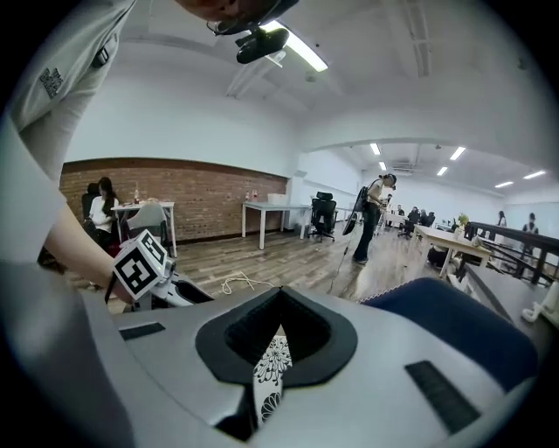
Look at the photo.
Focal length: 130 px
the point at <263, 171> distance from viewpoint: 9.0 ft.
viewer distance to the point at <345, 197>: 18.5 ft.
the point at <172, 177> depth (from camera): 5.7 ft.
